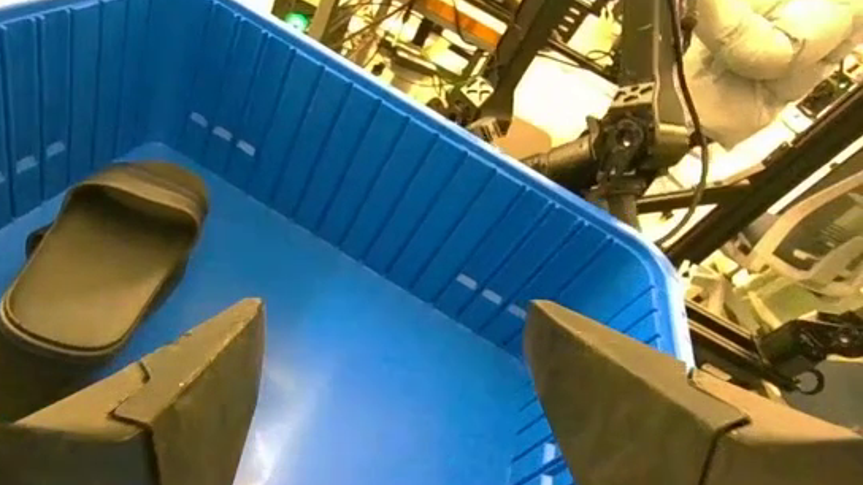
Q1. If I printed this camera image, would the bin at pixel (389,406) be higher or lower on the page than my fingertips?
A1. Lower

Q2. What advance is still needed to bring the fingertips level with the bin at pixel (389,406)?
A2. About 30.3 cm

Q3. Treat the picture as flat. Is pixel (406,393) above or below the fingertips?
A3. Below

